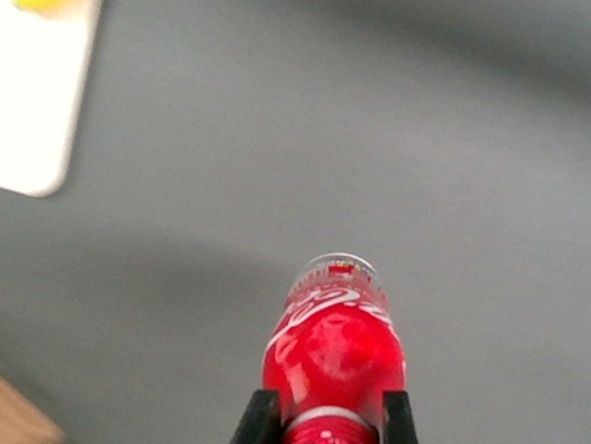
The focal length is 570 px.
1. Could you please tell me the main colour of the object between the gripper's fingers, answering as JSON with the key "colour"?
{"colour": "red"}
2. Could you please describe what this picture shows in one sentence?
A Coca-Cola drink container is held between two dark gripper fingers above a plain grey surface, with part of a flat white item at the top left and a brown corner at the bottom left.
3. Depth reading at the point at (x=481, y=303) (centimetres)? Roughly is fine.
59cm
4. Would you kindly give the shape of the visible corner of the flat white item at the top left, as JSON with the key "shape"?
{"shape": "rounded"}
